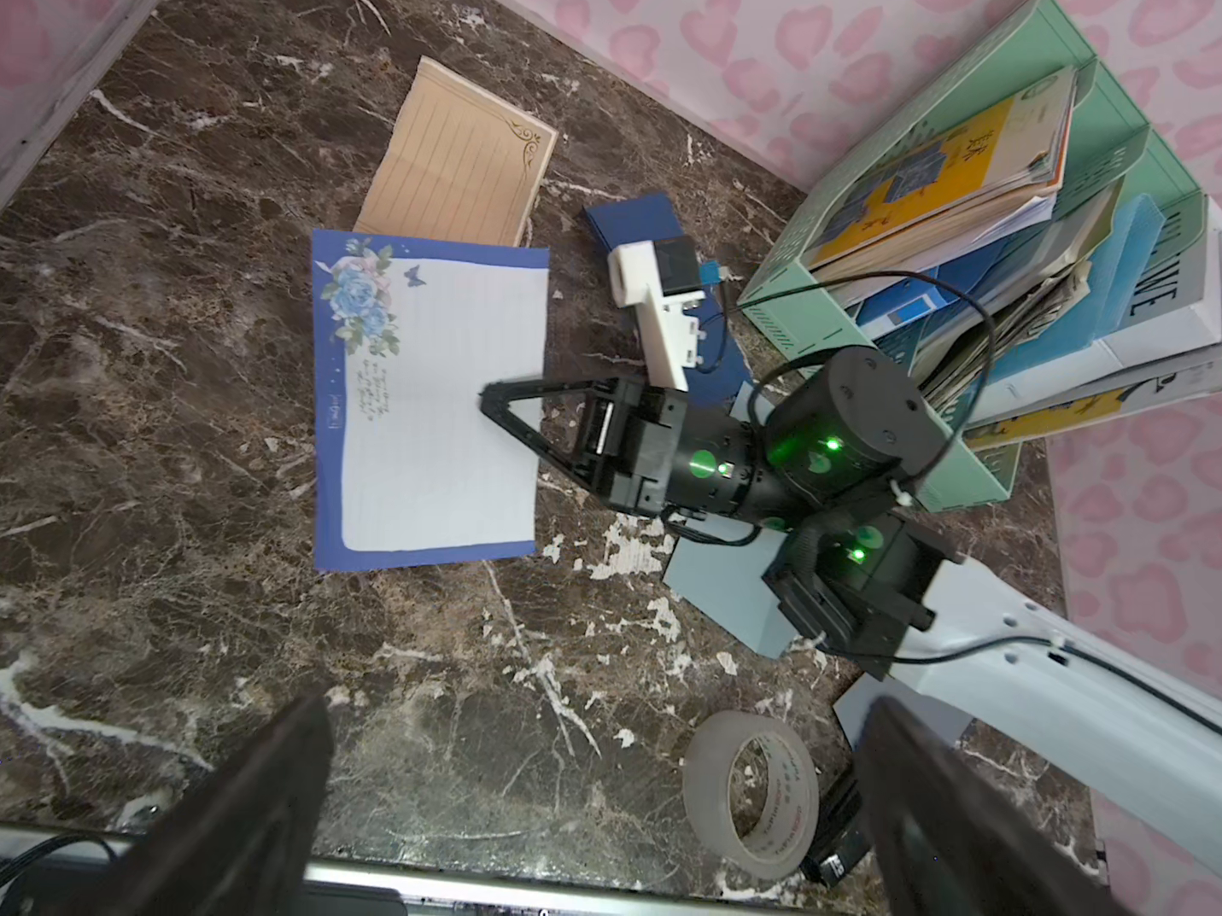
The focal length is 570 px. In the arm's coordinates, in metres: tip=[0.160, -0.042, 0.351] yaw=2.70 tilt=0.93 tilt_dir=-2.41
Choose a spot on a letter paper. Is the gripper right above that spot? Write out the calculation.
Letter paper: pixel (431, 405)
Where the gripper would land: (351, 659)
Offset right in the picture ≈ 0.009 m
Offset up in the picture ≈ 0.125 m
Picture right, in the arm's axes = (cos(yaw), sin(yaw)) = (cos(2.70), sin(2.70)) = (-0.904, 0.427)
Picture up, in the arm's axes = (-sin(yaw), cos(yaw)) = (-0.427, -0.904)
Move = offset right · picture right + offset up · picture up = 0.009 · (-0.904, 0.427) + 0.125 · (-0.427, -0.904) = (-0.062, -0.109) m
New position = tip + move = (0.160, -0.042) + (-0.062, -0.109) = (0.098, -0.151) m
Distance to move = √((-0.062)² + (-0.109)²) = 0.125 m
Lined up (within 0.02 m)? 0.125 ≥ 0.02, so no
